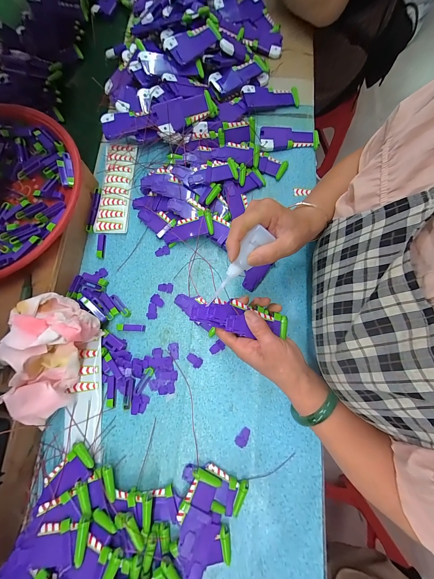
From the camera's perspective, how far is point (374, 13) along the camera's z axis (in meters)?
0.548

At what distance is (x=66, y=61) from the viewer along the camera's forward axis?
536mm

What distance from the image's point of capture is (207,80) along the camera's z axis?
48.2 cm

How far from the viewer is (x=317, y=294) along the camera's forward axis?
306 millimetres

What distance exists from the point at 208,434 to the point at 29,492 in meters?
0.263

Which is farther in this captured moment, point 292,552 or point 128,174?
point 128,174

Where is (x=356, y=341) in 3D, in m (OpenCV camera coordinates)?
(0.136, 0.050, 0.229)

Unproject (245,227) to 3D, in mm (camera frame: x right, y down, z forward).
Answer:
(30, -66, 247)

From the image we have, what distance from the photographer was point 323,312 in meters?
0.281

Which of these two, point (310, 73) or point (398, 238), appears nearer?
point (398, 238)

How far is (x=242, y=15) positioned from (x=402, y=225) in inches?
26.54

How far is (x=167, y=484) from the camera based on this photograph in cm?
33.7

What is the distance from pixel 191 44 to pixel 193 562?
33.25 inches

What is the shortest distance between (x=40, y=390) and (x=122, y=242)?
0.258 meters

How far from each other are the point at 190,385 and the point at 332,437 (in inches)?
8.14

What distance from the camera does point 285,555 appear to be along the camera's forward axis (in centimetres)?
31.7

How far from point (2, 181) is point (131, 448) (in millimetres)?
471

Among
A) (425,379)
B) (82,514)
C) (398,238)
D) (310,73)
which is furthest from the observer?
(310,73)

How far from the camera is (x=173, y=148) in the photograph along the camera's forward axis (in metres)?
0.457

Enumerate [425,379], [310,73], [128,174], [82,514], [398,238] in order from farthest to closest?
1. [310,73]
2. [128,174]
3. [82,514]
4. [398,238]
5. [425,379]

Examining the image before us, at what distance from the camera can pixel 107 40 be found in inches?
22.24

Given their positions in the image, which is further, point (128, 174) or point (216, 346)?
point (128, 174)

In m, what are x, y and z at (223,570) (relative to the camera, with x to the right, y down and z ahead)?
(0.009, 0.378, 0.315)
